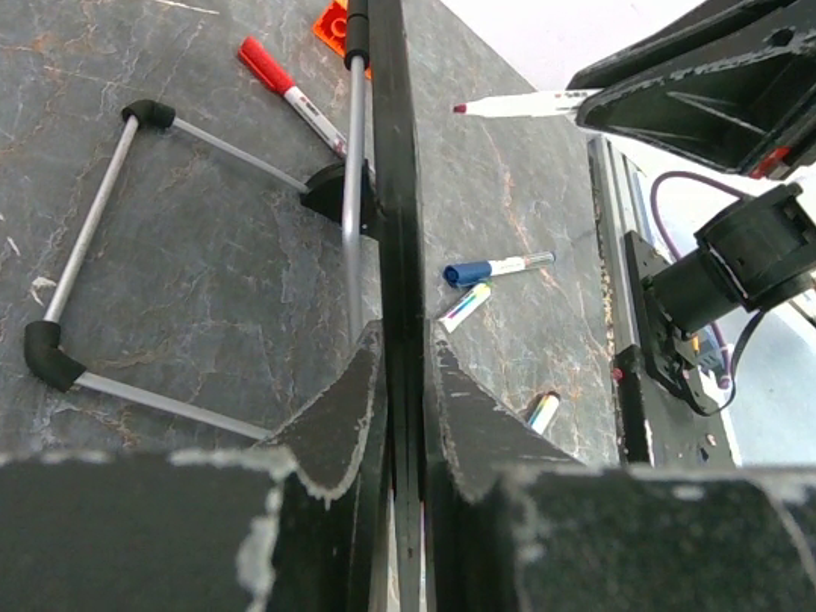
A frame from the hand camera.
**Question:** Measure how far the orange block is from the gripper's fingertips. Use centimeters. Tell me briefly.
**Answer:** Around 38.9 cm to the orange block.

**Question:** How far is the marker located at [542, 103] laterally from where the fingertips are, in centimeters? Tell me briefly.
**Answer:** It comes to 5.5 cm right.

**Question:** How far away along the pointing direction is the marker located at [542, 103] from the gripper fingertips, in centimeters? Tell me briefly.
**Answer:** Estimated 14.3 cm.

